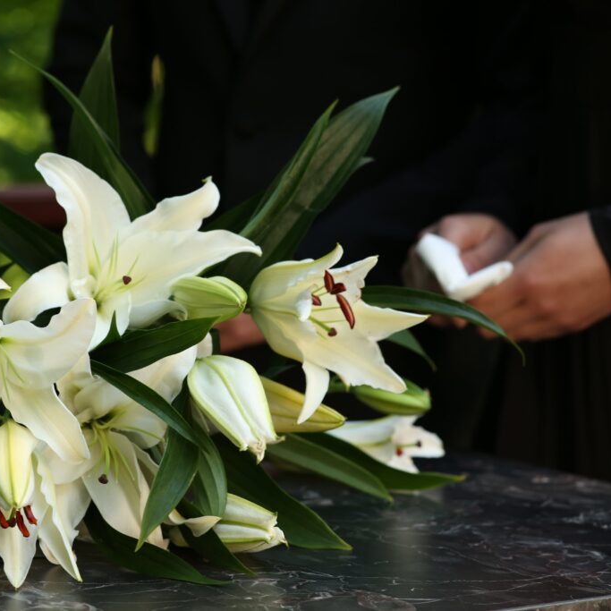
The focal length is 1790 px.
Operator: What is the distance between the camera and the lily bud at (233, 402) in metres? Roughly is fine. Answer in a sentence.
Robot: Seen from the camera, the lily bud at (233, 402) lies at a depth of 1.2 m.
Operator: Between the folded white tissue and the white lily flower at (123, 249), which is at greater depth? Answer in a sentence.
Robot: Ranking the folded white tissue and the white lily flower at (123, 249) by depth, the farther comes out as the folded white tissue.
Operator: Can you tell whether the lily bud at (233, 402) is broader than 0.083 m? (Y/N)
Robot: N.
